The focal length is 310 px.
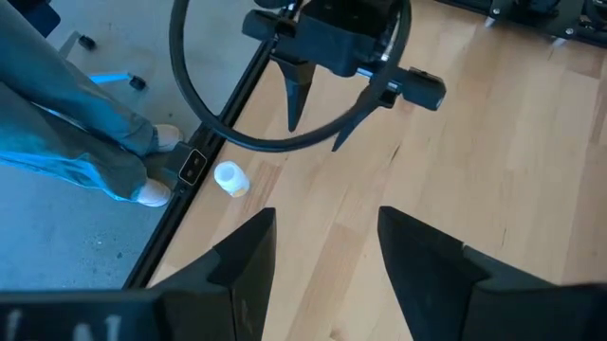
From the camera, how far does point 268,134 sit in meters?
0.459

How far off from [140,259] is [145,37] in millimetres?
1574

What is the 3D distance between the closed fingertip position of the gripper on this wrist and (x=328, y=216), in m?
0.310

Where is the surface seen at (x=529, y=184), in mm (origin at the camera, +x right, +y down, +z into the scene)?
(306, 23, 410)

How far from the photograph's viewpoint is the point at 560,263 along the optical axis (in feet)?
1.238

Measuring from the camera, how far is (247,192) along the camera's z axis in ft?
1.423

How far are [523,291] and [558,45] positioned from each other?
23.45 inches

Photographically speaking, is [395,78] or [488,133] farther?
[488,133]

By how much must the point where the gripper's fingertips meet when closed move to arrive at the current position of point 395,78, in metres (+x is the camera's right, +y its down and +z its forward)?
(0.065, -0.092, 0.143)

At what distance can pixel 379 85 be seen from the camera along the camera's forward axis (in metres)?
0.251

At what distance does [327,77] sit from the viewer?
0.481 m

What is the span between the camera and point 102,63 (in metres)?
1.568

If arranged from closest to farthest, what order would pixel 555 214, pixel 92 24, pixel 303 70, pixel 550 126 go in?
pixel 303 70
pixel 555 214
pixel 550 126
pixel 92 24

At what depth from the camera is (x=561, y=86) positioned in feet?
1.477

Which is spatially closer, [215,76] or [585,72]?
[585,72]

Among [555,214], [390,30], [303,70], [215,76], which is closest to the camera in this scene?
[390,30]

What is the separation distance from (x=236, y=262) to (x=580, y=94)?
58.1 cm

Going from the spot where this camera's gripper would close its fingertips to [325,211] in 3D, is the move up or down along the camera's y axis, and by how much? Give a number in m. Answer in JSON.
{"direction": "down", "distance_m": 0.042}

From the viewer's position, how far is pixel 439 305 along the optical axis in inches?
2.77

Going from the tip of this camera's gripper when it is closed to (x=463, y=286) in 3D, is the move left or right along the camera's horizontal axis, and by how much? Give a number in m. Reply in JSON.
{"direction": "right", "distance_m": 0.022}

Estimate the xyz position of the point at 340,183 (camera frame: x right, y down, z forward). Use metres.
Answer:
(0.052, 0.022, 0.428)

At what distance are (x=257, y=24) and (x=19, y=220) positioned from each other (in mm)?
1682

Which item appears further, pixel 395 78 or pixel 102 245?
pixel 102 245

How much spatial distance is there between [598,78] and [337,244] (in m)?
0.461

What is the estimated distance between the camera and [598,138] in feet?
1.385

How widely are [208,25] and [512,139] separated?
161.1 cm

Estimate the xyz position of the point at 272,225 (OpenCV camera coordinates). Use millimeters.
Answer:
(-9, 17, 90)
